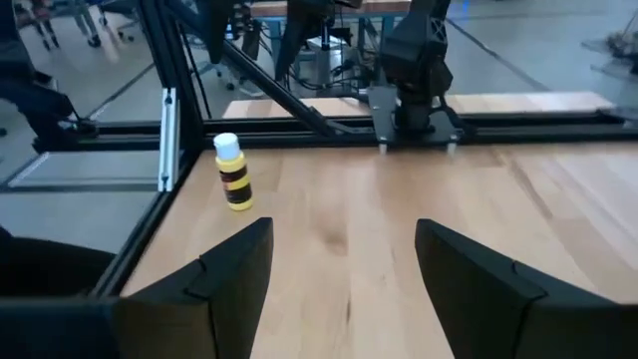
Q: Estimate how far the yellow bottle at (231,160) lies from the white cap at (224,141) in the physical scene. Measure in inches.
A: Around 0.9 inches
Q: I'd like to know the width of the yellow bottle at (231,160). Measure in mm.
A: Around 32 millimeters
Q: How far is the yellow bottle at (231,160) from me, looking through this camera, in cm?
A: Around 37.8 centimeters
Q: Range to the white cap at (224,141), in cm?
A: Around 37.1 centimeters
